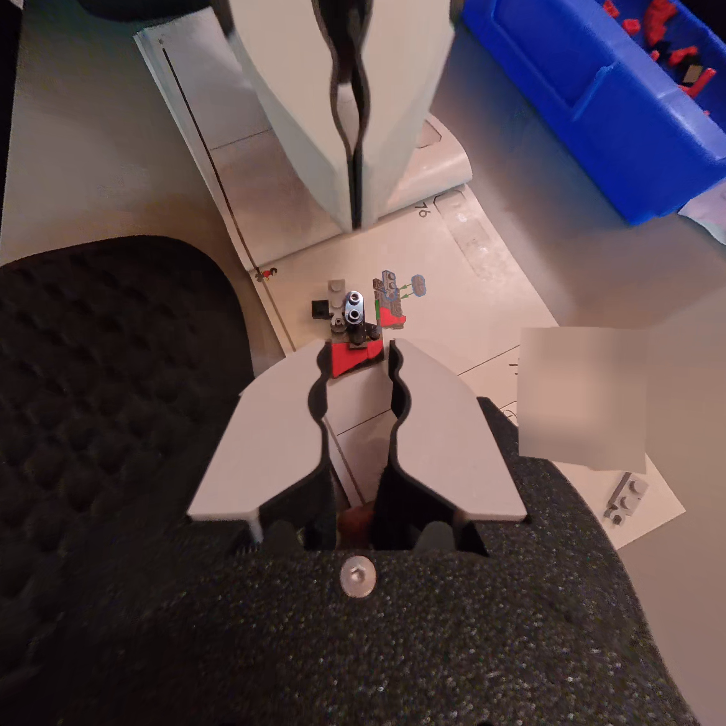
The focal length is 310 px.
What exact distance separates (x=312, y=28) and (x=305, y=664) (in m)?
0.132

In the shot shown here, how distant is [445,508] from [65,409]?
0.148 m

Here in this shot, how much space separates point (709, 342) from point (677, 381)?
0.029 meters

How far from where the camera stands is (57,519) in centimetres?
11.3

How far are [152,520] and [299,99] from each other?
109 mm

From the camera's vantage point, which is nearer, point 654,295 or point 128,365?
point 128,365

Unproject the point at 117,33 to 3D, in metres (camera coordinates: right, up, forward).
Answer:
(-0.156, 0.210, 0.197)

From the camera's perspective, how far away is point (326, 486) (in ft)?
0.250

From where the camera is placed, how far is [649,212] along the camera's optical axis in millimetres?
151

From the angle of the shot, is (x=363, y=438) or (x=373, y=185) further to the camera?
(x=363, y=438)

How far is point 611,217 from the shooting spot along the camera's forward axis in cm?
16.7

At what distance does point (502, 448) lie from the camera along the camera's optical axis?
0.076 metres

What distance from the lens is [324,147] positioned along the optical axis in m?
0.090

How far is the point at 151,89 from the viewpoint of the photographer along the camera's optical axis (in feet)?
0.612

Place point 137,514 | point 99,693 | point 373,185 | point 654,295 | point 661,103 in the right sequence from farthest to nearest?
1. point 654,295
2. point 661,103
3. point 373,185
4. point 137,514
5. point 99,693

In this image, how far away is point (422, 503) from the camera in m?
0.068

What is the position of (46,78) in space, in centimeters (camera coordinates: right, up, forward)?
(-19.2, 17.2, 18.8)

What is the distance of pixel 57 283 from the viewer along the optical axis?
138 mm

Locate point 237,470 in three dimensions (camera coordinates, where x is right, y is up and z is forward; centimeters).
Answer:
(-2.9, -2.5, 7.1)

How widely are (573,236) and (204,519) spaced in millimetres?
203

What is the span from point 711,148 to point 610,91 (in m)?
0.047

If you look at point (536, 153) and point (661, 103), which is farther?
point (536, 153)

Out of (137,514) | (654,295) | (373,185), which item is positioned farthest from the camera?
(654,295)
